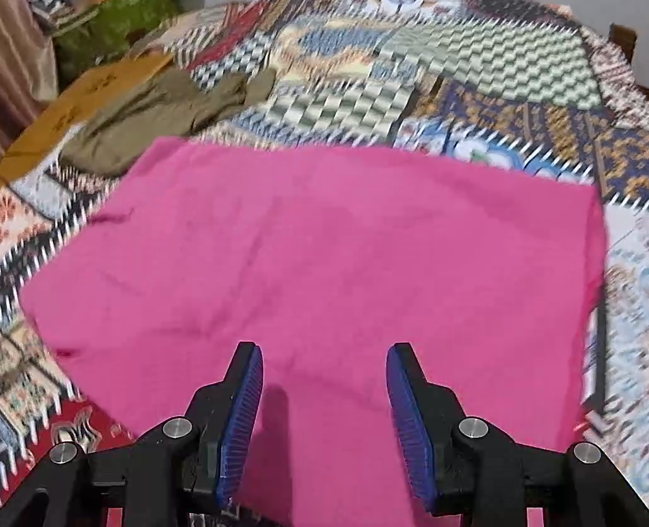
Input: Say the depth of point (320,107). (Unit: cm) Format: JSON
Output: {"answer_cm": 34.5}
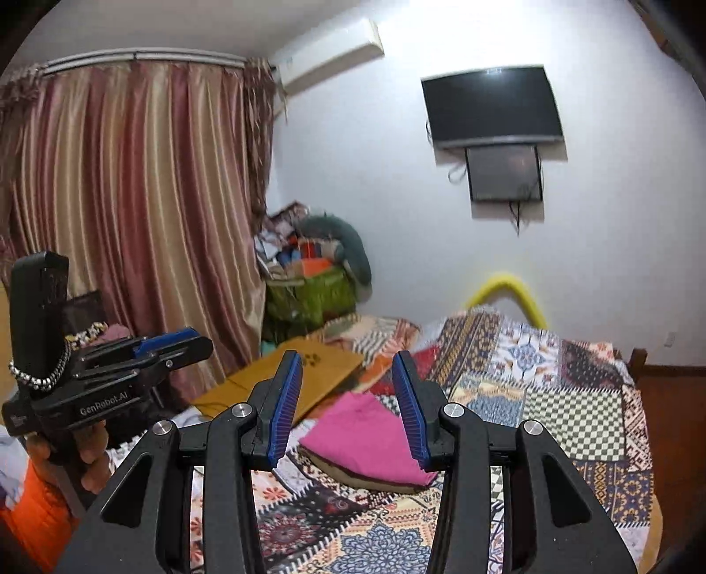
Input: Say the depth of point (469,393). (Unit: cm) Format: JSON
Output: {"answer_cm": 54.3}
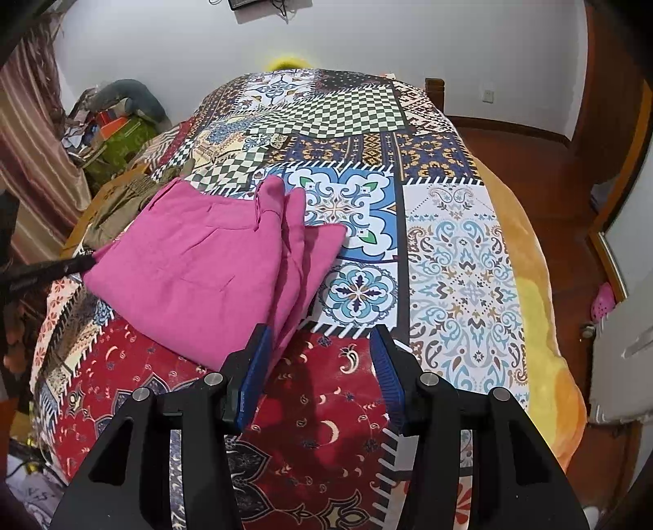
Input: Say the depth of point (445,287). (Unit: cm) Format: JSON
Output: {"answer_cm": 17.9}
